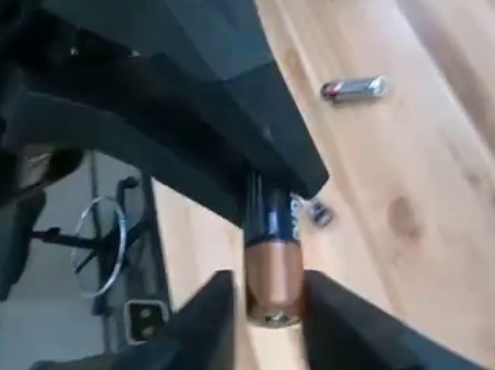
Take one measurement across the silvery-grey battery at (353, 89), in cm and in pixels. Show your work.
Real size ~ 5.6 cm
Edges: (320, 92), (388, 86)
Size in pixels = sqrt((388 - 320)**2 + (92 - 86)**2) = 68 px
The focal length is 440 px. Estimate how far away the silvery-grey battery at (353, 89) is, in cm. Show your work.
Depth = focal length * real size / size in pixels = 440 * 5.6 / 68 = 36.2 cm
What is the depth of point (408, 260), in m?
0.28
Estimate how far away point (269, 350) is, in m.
0.35
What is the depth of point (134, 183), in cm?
212.2
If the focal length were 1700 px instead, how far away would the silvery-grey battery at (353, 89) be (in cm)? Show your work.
Depth = focal length * real size / size in pixels = 1700 * 5.6 / 68 = 140.0 cm
